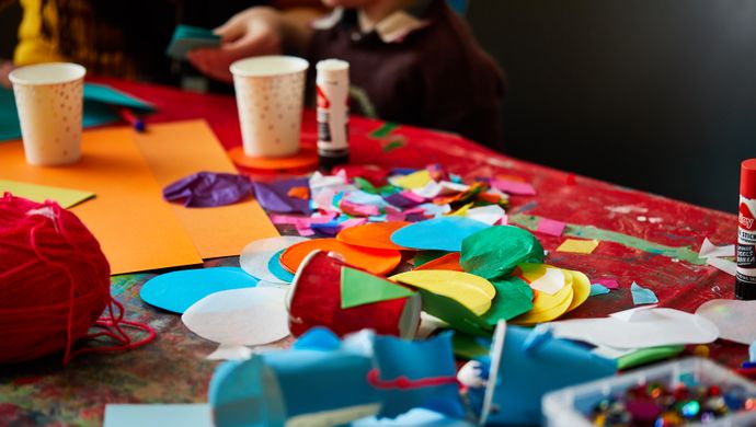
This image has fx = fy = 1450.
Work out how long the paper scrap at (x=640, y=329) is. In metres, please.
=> Roughly 0.10 metres at its longest.
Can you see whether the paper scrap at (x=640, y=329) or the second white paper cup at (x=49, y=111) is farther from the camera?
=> It would be the second white paper cup.
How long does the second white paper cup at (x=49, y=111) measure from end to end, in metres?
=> Estimated 0.09 metres.
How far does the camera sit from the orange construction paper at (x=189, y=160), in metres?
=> Close to 1.27 metres.
